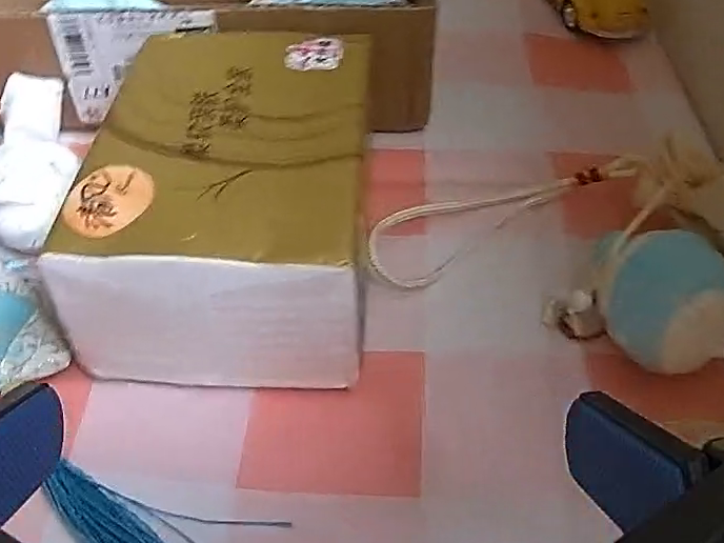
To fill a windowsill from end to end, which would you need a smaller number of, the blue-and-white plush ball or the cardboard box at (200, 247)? The cardboard box
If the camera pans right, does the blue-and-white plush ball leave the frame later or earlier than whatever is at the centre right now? Later
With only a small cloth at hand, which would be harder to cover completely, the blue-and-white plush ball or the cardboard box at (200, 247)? The cardboard box
